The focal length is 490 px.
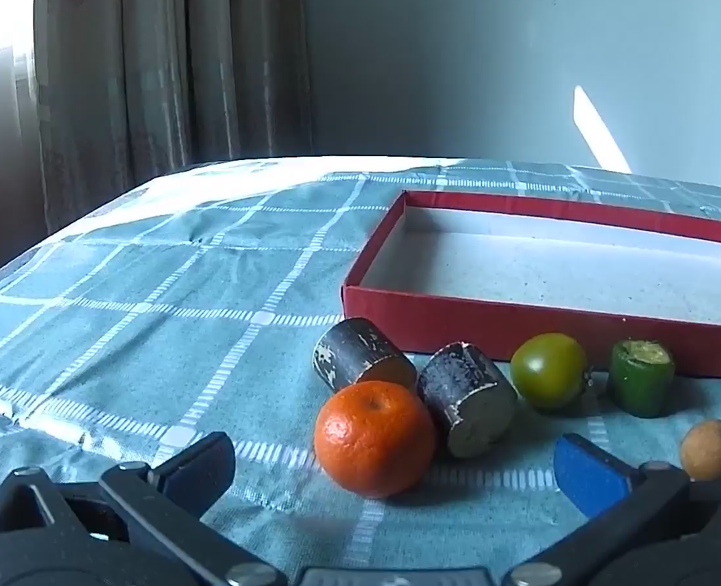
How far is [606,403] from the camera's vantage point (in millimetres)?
200

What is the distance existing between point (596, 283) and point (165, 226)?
385 millimetres

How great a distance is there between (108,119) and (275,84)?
53.4 centimetres

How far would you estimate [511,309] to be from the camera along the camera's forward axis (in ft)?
0.705

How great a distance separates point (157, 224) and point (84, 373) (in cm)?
25.5

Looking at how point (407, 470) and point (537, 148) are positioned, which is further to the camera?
point (537, 148)

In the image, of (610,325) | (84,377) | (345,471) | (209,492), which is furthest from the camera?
(84,377)

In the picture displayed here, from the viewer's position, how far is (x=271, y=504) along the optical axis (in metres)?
0.161

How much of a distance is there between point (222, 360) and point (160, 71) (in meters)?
0.802

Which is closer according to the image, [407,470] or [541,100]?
[407,470]

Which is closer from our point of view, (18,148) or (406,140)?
(18,148)

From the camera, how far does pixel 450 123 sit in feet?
3.948

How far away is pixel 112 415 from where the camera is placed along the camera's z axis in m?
0.205

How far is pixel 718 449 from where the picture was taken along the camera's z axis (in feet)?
0.461

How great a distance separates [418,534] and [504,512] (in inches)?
1.27

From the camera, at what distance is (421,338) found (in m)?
0.236

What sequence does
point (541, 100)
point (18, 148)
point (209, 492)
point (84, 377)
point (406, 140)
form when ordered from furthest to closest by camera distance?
point (406, 140) → point (541, 100) → point (18, 148) → point (84, 377) → point (209, 492)

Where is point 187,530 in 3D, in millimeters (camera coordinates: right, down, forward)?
(-30, 40, 72)

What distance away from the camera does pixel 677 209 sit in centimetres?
46.8

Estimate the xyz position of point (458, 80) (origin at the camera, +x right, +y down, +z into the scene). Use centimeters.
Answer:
(24.3, -54.9, 114.8)

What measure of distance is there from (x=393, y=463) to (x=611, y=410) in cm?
11.3

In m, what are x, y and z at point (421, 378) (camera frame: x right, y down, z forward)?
(0.024, 0.034, 0.192)

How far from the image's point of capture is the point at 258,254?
0.371 m
